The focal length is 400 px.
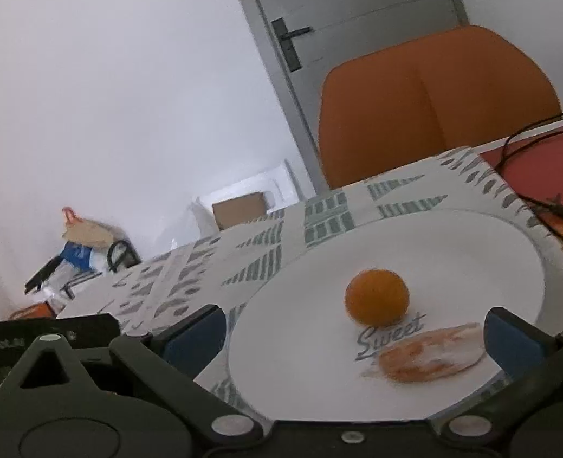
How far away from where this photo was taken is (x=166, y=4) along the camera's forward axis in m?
1.543

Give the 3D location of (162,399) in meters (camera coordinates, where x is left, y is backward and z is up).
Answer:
(0.023, -0.067, -0.031)

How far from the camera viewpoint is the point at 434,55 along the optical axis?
720 mm

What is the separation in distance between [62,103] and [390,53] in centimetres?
171.2

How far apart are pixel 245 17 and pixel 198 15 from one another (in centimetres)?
21.4

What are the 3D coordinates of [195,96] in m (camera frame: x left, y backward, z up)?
(0.393, -1.698, 0.575)

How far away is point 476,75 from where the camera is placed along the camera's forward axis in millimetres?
684

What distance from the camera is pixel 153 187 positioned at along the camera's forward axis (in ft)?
6.212

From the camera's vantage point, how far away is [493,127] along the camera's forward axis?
26.94 inches

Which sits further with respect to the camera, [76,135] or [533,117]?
[76,135]

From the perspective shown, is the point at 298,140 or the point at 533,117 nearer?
the point at 533,117

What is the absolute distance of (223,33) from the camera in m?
1.578

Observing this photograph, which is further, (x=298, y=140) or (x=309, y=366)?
(x=298, y=140)

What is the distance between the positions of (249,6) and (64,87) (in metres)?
1.008

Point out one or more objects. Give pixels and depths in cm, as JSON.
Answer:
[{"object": "white plate", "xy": [477, 265], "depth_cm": 25.1}, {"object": "small orange", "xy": [375, 296], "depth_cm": 25.6}]

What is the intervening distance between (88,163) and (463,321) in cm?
202.3

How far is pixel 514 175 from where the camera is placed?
1.267ft

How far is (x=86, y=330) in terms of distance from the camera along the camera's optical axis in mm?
194
